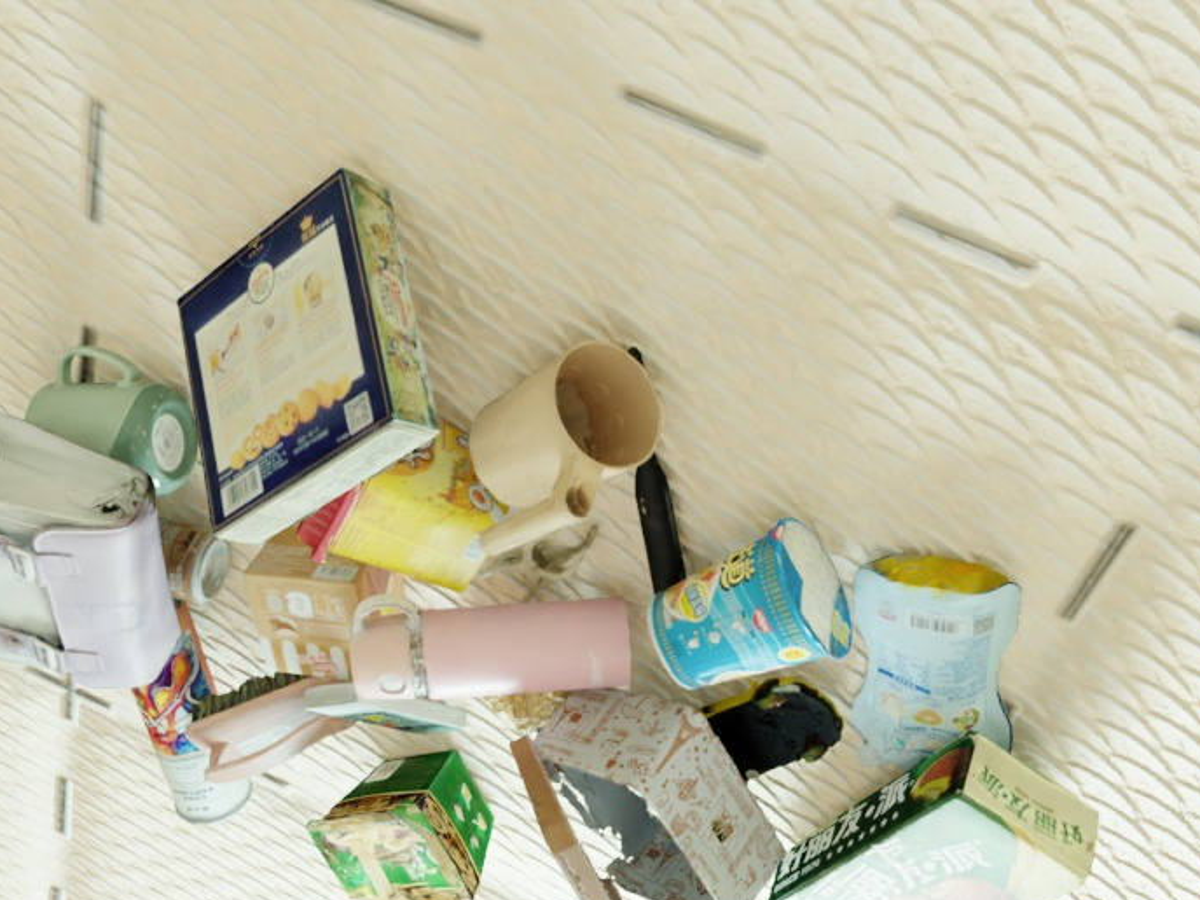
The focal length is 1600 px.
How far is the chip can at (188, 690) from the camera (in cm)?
135.8
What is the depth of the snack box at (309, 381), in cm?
103.5
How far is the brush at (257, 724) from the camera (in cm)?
130.1
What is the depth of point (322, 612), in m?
1.176
